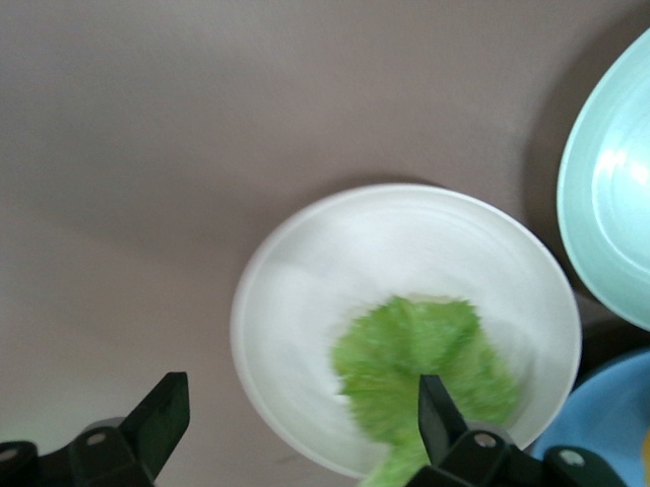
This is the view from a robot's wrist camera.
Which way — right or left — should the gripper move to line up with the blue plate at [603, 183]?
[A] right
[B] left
A

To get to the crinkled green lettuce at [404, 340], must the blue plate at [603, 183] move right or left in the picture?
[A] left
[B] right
A

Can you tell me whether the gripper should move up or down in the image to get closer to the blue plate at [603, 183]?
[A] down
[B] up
B

